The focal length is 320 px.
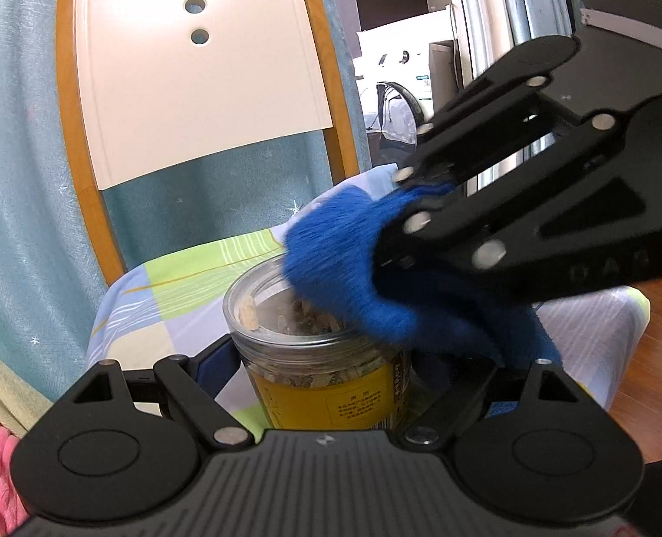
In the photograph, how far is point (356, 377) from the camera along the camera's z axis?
10.6cm

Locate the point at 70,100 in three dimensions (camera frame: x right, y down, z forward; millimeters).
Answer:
(-286, -185, 235)

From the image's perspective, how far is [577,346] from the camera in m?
0.173

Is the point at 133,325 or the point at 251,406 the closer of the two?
the point at 251,406

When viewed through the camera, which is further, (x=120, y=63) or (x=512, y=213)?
(x=120, y=63)

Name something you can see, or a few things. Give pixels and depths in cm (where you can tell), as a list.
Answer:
- blue terry cloth (353, 268): 9.0 cm
- washing machine (396, 112): 128.9 cm
- checked chair cushion (188, 281): 33.5 cm
- clear plastic jar (323, 359)
- teal curtain (19, 199)

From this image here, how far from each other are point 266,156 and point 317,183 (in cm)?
9.9

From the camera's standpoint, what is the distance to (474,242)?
0.244 ft

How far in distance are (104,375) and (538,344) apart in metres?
0.140

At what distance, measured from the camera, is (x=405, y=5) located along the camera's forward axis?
1430 mm

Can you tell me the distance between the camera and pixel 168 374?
0.084m

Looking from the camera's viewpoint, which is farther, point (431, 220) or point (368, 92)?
point (368, 92)

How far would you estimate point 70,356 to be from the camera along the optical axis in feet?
1.404

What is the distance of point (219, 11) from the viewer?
0.295 m

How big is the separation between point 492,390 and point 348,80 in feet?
1.931

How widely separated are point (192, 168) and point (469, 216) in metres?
0.469

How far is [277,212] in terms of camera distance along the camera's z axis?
515 millimetres

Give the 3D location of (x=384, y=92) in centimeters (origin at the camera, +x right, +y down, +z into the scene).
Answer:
(24.1, -79.0, 129.8)
